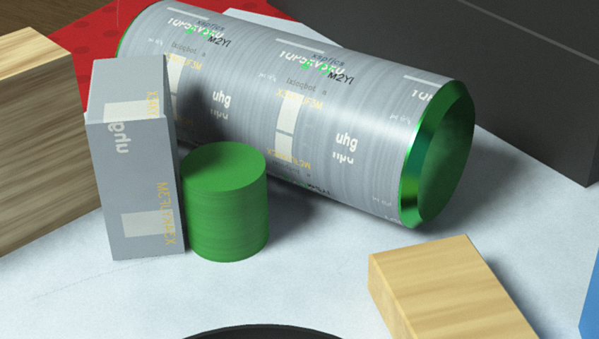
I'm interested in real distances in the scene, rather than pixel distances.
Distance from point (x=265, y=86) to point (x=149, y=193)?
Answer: Approx. 5.5cm.
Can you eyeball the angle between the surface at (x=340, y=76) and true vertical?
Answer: Approx. 71°.
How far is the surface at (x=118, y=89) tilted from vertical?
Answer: Approx. 90°.
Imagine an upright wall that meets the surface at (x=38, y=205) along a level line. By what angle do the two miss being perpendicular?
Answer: Approx. 90°.
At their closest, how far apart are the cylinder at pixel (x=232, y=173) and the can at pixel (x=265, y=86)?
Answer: Approx. 0.7cm.
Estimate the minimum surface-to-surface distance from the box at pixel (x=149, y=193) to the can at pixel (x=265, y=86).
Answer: Approx. 0.7cm.
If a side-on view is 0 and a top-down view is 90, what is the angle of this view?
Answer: Approx. 36°.
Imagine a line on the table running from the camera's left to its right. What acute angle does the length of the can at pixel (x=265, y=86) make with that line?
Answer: Approx. 33°.
